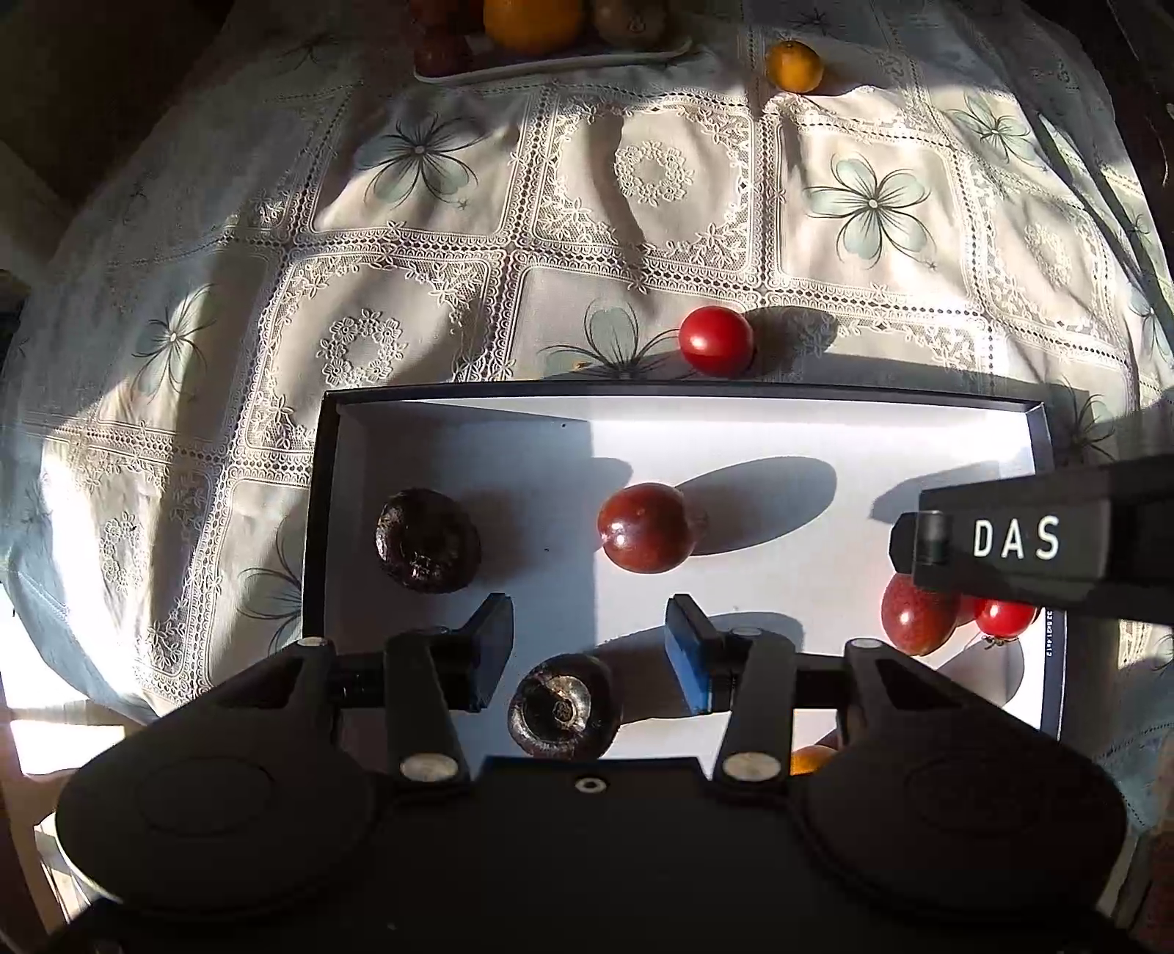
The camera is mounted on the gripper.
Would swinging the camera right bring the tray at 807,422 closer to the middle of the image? yes
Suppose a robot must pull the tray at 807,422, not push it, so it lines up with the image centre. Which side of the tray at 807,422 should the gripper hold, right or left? left
